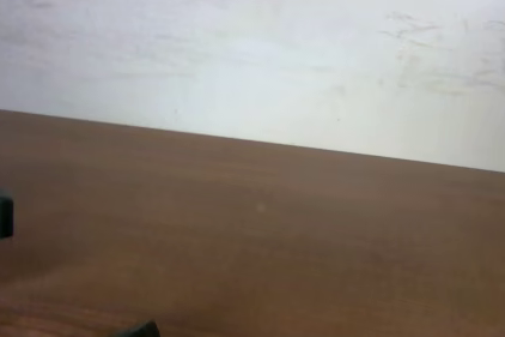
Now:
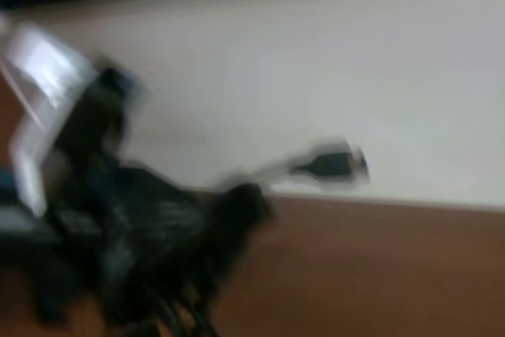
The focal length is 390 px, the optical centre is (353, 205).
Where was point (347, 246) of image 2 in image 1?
[203, 173]
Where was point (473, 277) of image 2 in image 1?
[352, 207]
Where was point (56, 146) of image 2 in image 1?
moved
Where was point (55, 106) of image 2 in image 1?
moved
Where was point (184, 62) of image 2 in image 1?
out of view
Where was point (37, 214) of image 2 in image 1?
out of view
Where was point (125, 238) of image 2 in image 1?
moved
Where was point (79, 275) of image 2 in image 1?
moved
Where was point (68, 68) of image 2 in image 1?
moved
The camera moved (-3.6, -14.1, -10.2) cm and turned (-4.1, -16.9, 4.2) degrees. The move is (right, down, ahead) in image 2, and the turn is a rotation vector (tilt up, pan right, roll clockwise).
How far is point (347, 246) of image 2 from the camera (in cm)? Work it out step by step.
Match in image 1: (203, 173)
Lens distortion: small
Without the rotation = (203, 173) rotated by (4.1, 16.9, -4.2) degrees = (321, 154)
Parallax in y = 154 - 246 = -92 px
Pixels from centre = 154 - 205 = -51 px
Depth = (focal length * move down - pixels from centre * move ahead) / parallax = (390 * (-14.1) - (-51) * (-10.2)) / (-92) = (-5499 - 520.2) / (-92) = -6019.2 / (-92) = 65.4 cm
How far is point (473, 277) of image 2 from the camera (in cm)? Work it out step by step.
Match in image 1: (352, 207)
Lens distortion: small
Without the rotation = (352, 207) rotated by (4.1, 16.9, -4.2) degrees = (470, 174)
Parallax in y = 174 - 277 = -103 px
Pixels from centre = 174 - 205 = -31 px
Depth = (focal length * move down - pixels from centre * move ahead) / parallax = (390 * (-14.1) - (-31) * (-10.2)) / (-103) = (-5499 - 316.2) / (-103) = -5815.2 / (-103) = 56.5 cm
